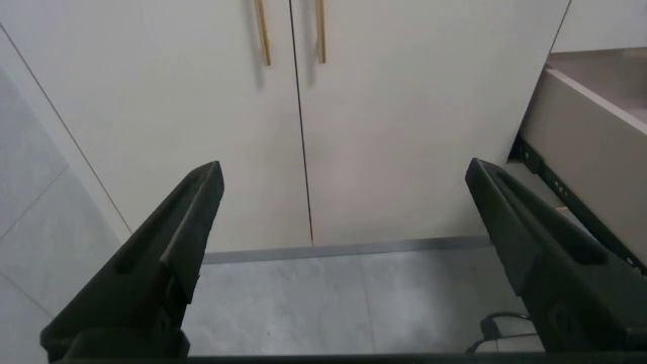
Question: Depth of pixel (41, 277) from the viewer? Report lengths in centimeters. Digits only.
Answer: 55.6

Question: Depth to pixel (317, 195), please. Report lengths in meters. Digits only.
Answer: 0.708

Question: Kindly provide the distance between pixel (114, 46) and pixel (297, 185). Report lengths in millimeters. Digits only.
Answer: 387

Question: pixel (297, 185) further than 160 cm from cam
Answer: No.

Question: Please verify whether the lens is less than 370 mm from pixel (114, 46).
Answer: No.

